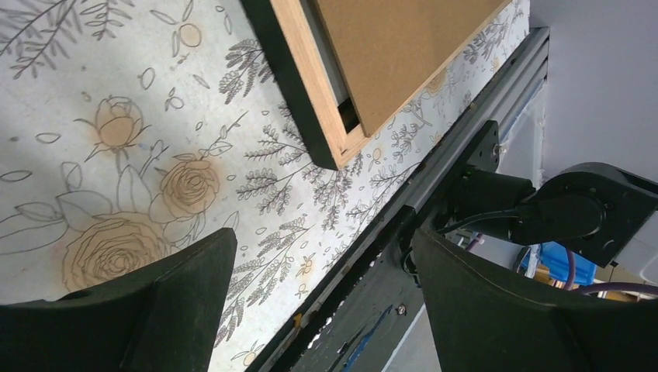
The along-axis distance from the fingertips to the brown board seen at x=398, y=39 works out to 0.12 metres.
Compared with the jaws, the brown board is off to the right.
